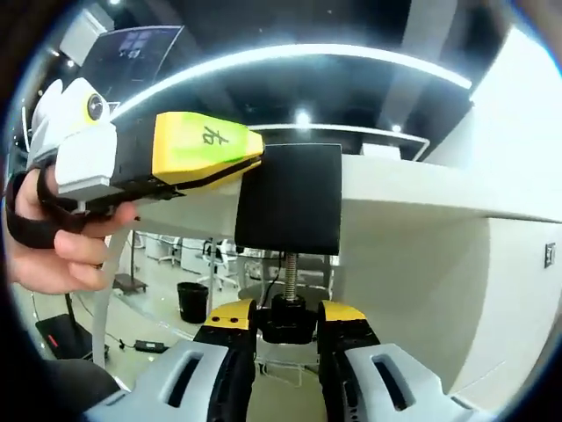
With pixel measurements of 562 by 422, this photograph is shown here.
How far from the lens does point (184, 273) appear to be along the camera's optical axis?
233.9 centimetres

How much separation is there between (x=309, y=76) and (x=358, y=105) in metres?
0.94

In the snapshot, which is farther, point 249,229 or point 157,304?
point 157,304

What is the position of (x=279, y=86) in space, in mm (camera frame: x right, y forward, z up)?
(-150, 2323, 1889)

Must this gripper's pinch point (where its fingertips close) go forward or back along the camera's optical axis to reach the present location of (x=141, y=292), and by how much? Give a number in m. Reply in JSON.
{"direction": "forward", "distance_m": 1.129}

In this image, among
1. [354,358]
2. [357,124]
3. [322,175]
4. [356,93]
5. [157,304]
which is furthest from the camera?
[357,124]

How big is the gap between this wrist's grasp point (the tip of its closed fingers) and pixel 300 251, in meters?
0.06

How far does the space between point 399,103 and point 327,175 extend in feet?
10.74

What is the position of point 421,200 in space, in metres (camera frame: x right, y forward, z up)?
(0.067, 0.076, 0.006)

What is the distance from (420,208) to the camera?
3.28 inches

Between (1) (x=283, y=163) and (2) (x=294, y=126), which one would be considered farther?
(2) (x=294, y=126)

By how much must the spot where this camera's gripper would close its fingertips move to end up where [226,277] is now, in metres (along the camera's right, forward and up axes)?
(-0.893, 2.232, -0.846)

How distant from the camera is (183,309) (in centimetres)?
106.6

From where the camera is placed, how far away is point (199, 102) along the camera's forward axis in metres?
2.56

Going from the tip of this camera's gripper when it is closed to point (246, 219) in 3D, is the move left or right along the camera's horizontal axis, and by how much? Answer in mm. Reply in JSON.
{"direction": "left", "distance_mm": 31}

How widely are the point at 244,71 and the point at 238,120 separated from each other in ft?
3.70

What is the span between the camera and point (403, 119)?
8.284 ft

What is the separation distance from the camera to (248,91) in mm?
2436

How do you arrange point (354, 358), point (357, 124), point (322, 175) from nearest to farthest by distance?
point (354, 358) < point (322, 175) < point (357, 124)

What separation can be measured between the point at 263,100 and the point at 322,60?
3.956 ft

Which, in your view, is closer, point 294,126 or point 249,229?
point 249,229

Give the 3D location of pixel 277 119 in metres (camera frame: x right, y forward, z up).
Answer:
(-0.212, 3.053, 1.685)

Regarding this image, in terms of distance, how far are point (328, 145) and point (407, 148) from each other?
393.9cm

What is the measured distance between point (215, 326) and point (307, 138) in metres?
3.62

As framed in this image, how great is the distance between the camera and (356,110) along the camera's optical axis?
2624 millimetres

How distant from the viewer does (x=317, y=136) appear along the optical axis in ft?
10.73

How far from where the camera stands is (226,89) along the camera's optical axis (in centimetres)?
234.4
